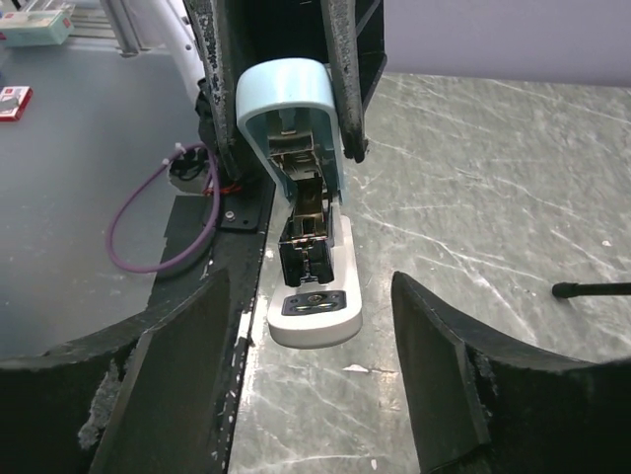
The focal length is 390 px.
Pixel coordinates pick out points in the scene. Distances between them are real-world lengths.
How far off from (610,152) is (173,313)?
0.69 m

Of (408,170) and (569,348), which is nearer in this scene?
(569,348)

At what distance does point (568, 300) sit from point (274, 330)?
45.3 centimetres

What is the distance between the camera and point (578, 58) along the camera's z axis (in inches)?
26.21

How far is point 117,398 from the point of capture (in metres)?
0.07

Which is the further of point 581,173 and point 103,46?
point 103,46

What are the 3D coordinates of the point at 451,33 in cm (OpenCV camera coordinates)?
(21.6, -33.8, 64.5)

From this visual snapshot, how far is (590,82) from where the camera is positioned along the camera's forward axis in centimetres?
70.0

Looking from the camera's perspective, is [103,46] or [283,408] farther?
[103,46]

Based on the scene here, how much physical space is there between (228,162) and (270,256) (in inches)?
14.28

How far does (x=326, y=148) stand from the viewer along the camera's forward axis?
11.9cm

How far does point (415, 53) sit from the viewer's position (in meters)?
0.68

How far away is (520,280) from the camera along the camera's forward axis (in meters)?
0.46

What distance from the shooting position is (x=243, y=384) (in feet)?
1.28

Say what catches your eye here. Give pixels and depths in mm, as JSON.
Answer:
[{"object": "stapler", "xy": [295, 128], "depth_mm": 110}]

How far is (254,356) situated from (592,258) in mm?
425

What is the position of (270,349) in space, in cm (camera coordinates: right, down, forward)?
(-5.5, 12.1, 41.2)

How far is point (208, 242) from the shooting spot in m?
0.47
